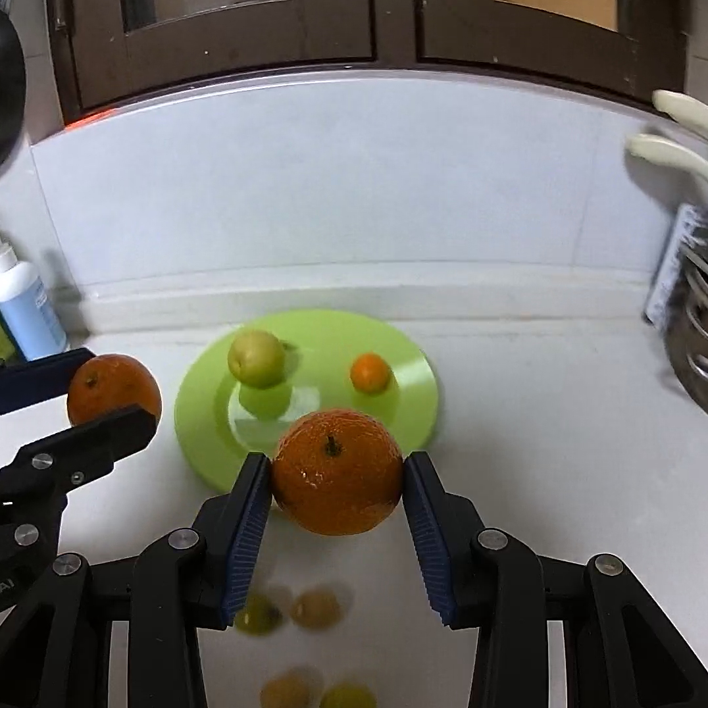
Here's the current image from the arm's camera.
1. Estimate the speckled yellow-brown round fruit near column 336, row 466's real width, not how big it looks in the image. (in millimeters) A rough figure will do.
38 millimetres
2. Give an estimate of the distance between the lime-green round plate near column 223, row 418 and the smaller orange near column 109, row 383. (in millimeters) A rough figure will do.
200 millimetres
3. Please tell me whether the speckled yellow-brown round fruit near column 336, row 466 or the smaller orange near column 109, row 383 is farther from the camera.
the smaller orange
